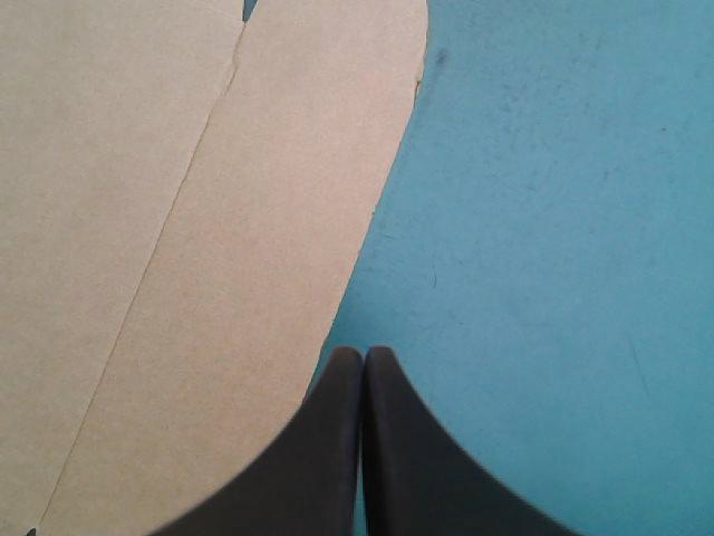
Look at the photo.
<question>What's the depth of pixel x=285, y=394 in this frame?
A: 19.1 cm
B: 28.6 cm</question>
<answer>B</answer>
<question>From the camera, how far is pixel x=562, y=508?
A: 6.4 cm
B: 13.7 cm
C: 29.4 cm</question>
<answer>C</answer>
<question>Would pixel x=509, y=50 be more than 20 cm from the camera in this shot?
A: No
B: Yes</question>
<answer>B</answer>
